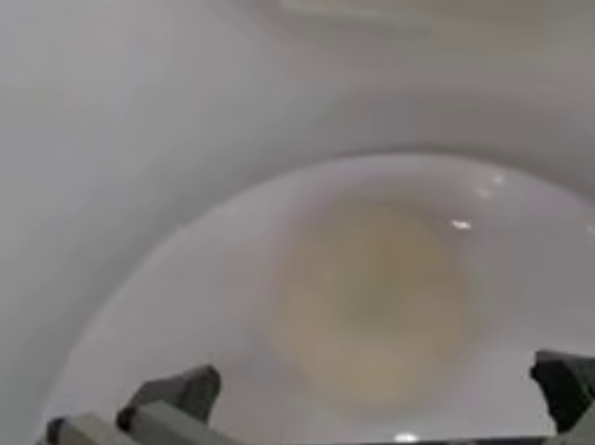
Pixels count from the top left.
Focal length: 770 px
[INFO] depth of the baozi near (375, 298) (centimetres): 33.0
[INFO] width of the baozi near (375, 298) (centimetres): 8.2
